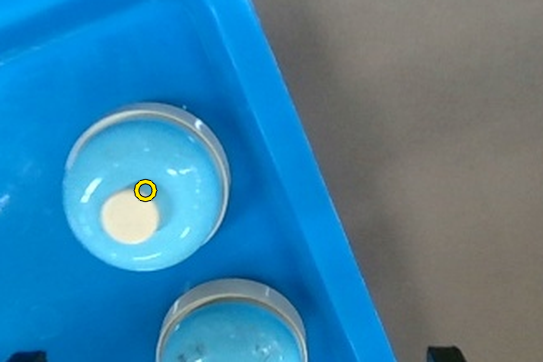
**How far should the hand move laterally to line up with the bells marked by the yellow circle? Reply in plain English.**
0.036 m left or so.

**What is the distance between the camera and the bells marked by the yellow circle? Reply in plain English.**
About 0.227 m.

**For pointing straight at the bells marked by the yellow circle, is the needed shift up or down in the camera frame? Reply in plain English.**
I'd say up.

